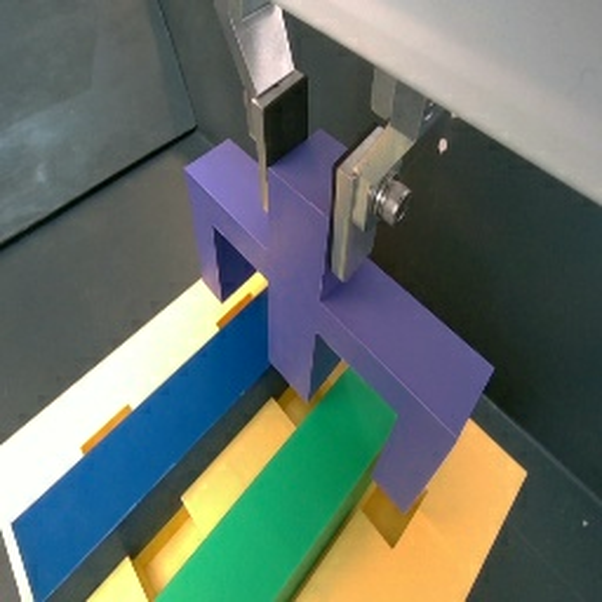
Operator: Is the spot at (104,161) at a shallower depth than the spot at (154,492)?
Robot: No
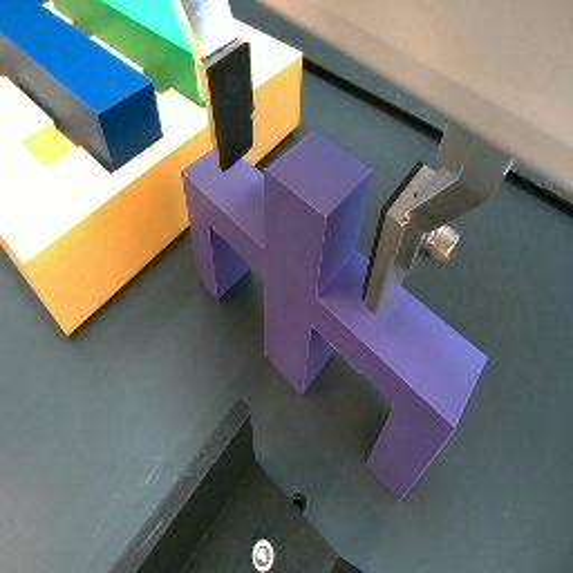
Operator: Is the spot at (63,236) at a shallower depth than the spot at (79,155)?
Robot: Yes
